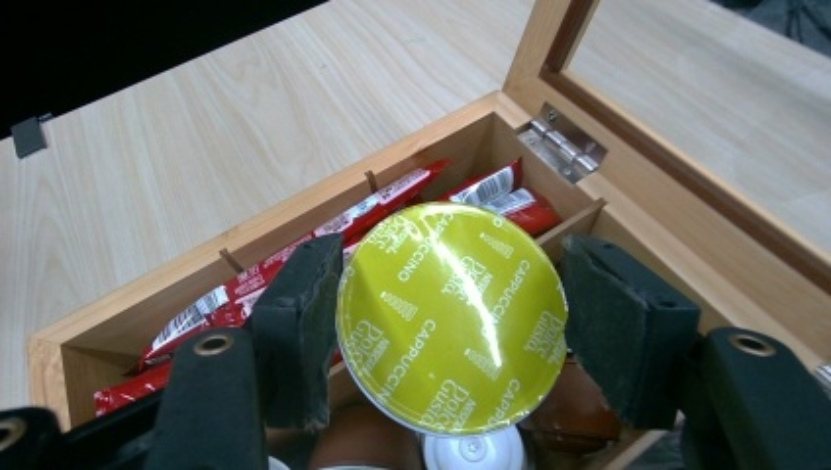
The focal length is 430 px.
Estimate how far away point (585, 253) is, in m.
0.084
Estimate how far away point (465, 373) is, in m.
0.079
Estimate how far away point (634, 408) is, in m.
0.068
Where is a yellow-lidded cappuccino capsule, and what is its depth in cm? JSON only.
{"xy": [451, 318], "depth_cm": 8.2}
